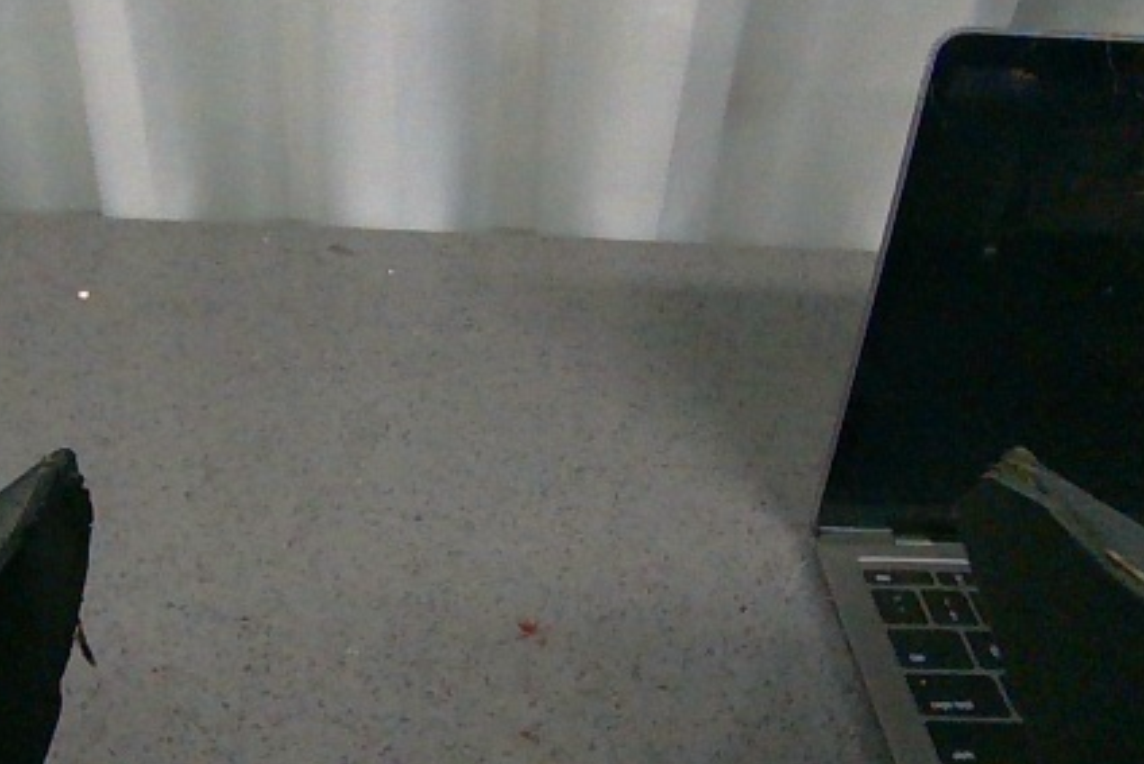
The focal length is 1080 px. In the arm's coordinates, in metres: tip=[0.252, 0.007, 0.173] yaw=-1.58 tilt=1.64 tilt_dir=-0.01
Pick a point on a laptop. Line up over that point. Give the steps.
Laptop: pixel (1080, 303)
Spot straight below the gripper: below the picture
Offset right in the picture ≈ 0.224 m
Offset up in the picture ≈ 0.251 m
Picture right, in the arm's axes = (cos(yaw), sin(yaw)) = (cos(-1.58), sin(-1.58)) = (-0.009, -1.000)
Picture up, in the arm's axes = (-sin(yaw), cos(yaw)) = (1.000, -0.009)
Move = offset right × picture right + offset up × picture up = 0.224 × (-0.009, -1.000) + 0.251 × (1.000, -0.009) = (0.249, -0.226) m
Target = tip + move = (0.252, 0.007) + (0.249, -0.226) = (0.501, -0.219) m
Length of the move = √(0.249² + (-0.226)²) = 0.336 m
Already lined up (within 0.02 m)? 0.336 ≥ 0.02, so no
